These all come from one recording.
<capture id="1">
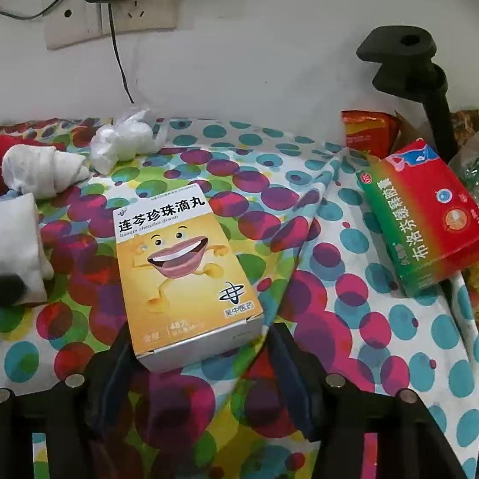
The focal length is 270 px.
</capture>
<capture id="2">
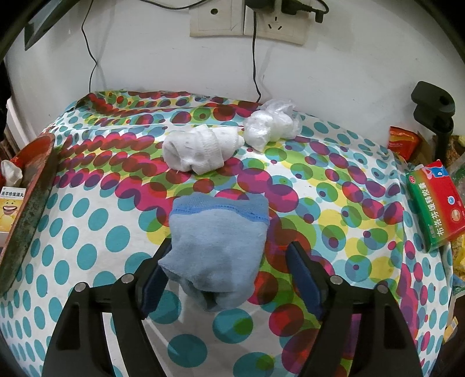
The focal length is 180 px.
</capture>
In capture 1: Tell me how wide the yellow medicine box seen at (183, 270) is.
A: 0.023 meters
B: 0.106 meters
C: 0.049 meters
C
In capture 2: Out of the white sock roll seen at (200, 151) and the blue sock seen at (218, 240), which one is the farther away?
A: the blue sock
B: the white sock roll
B
